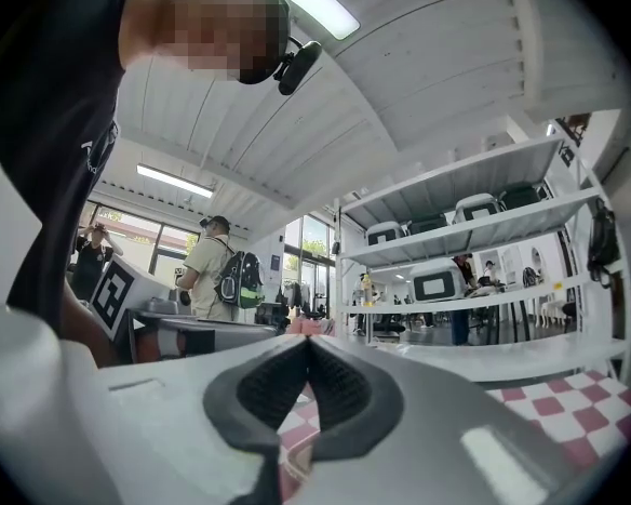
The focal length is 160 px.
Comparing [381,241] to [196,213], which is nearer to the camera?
[381,241]

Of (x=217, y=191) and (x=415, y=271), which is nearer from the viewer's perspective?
(x=415, y=271)

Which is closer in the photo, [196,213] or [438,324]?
[196,213]

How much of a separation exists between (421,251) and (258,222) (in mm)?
3908

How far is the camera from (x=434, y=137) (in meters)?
1.572

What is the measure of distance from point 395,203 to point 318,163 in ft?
4.945

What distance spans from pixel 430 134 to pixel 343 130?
1.168m

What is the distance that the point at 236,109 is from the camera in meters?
1.452

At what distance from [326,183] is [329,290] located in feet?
16.960

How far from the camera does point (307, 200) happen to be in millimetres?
2950

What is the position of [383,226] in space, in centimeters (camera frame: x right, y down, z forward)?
(60.7, -23.3, 140.5)

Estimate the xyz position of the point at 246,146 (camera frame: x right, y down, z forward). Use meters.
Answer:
(-0.971, -1.525, 1.995)

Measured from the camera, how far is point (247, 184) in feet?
8.572

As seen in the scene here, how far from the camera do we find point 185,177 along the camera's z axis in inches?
95.15

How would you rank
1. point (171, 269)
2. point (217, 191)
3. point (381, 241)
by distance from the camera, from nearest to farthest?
point (381, 241), point (217, 191), point (171, 269)

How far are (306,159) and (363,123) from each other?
3.181 feet

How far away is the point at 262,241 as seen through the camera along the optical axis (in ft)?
16.559

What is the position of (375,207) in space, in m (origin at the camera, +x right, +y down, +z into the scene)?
(0.575, -0.434, 1.491)

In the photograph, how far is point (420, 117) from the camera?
146.1 cm

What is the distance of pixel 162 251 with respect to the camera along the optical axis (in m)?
3.311

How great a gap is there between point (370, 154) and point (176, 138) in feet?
9.421

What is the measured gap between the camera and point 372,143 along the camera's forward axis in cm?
196.0

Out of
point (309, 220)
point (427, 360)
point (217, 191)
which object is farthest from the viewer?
point (309, 220)
